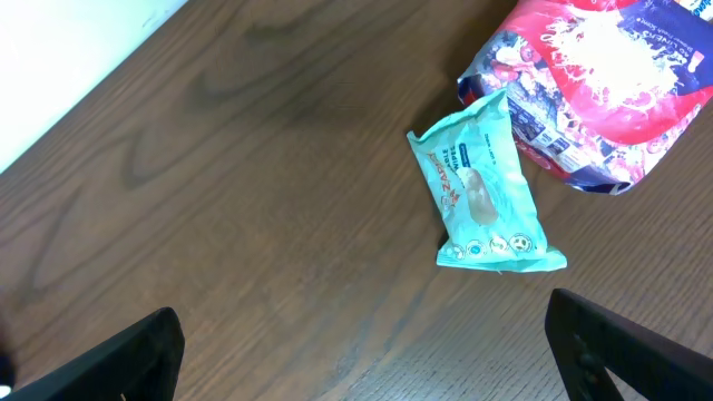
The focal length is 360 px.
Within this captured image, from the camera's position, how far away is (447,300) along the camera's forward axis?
0.277m

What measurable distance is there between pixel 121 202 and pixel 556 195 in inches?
14.33

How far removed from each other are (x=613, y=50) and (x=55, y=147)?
0.457 meters

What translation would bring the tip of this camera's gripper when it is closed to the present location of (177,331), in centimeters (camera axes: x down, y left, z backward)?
(0.0, 4.6, 0.0)

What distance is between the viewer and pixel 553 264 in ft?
0.779

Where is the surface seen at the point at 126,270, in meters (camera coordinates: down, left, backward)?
(0.061, 0.195, -0.309)

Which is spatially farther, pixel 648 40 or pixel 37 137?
pixel 37 137

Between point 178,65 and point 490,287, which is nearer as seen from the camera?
point 490,287

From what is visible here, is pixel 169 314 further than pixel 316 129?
No

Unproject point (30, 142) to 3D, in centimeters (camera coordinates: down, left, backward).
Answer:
(-5.3, 30.0, -33.3)

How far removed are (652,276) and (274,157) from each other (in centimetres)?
30.4

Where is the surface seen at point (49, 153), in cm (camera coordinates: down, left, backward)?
(-4.3, 28.2, -33.3)

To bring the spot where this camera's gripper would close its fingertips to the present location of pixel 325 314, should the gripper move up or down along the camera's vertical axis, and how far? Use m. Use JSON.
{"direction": "down", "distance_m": 0.057}

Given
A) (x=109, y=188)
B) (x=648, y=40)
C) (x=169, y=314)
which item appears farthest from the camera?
(x=109, y=188)

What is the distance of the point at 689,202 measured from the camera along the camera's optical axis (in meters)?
0.266

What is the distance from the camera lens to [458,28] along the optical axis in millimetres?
305

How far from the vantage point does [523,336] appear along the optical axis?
0.267m

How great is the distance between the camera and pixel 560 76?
0.229 metres

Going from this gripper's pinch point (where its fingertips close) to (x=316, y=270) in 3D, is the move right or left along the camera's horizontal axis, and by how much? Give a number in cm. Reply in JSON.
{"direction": "left", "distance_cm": 2.9}

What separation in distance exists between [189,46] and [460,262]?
304 millimetres

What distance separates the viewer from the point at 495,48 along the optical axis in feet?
0.798

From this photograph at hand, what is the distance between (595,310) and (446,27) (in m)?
0.286

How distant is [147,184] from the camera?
31.8cm

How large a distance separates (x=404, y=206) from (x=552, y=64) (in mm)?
140

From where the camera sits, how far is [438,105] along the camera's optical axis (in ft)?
0.977

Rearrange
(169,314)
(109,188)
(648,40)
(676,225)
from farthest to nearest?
(109,188), (676,225), (648,40), (169,314)

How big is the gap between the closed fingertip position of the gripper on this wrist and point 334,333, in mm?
201
